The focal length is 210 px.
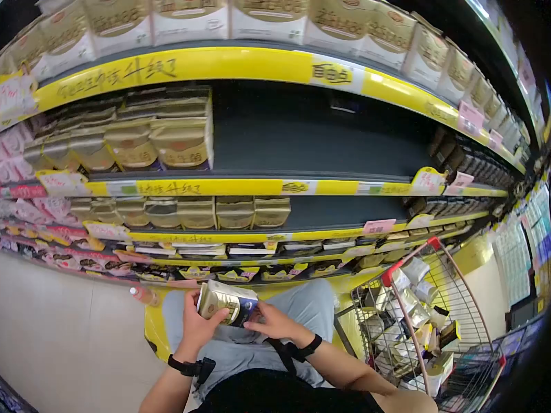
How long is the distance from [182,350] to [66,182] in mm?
458

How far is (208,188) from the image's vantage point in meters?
0.40

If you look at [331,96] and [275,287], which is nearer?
[331,96]

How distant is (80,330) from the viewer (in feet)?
2.11

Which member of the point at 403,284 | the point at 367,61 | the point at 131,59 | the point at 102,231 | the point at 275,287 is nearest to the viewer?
the point at 131,59

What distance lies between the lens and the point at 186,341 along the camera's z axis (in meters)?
0.36

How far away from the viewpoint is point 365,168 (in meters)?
0.61

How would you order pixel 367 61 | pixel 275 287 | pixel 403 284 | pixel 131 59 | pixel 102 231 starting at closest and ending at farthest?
pixel 131 59 < pixel 367 61 < pixel 102 231 < pixel 403 284 < pixel 275 287

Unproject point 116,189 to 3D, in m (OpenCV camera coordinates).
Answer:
(-0.328, -0.033, 0.349)

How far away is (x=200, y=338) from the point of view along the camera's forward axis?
1.202ft

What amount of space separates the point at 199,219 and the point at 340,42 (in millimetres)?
485

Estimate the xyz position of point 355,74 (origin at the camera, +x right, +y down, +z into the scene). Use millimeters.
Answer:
(113, -171, 226)

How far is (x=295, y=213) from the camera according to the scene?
58.0 cm

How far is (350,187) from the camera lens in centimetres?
46.0

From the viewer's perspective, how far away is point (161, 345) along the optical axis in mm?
819

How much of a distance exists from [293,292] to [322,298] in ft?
0.52

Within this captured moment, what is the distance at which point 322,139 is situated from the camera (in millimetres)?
601

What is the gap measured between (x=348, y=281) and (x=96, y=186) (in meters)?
1.27

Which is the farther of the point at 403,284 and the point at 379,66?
the point at 403,284

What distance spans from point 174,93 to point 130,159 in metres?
0.15

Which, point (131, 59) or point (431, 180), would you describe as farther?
point (431, 180)

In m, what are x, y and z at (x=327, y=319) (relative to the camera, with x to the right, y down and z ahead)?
(0.184, 0.375, 0.621)

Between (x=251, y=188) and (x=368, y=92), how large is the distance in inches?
11.10
